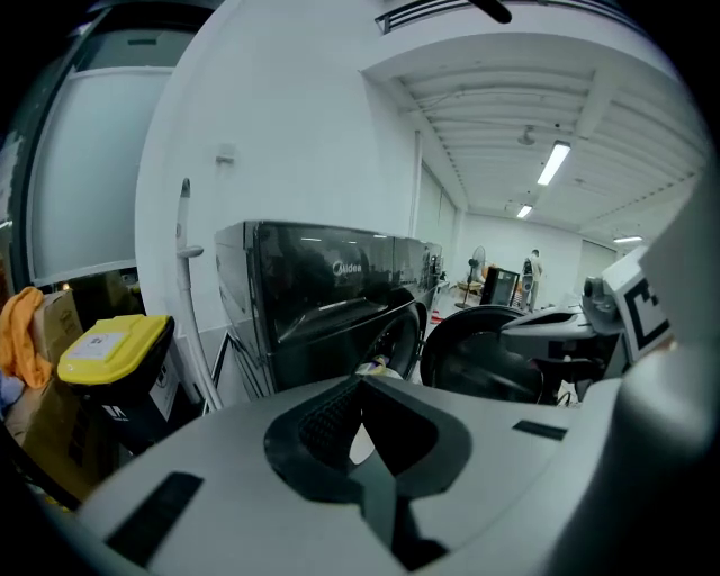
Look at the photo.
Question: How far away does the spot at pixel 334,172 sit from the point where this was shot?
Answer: About 1.008 meters from the camera.

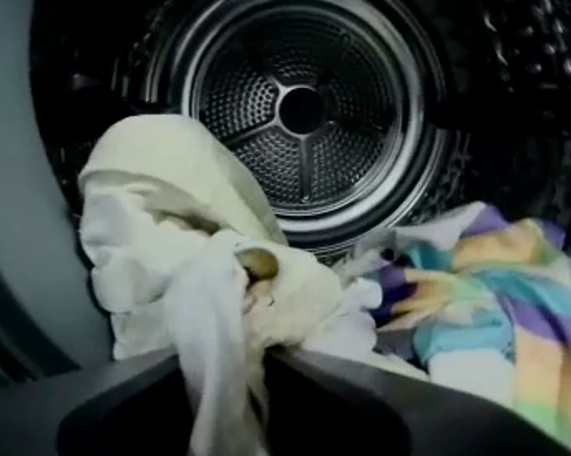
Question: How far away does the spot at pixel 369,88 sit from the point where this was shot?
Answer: About 0.462 meters from the camera.

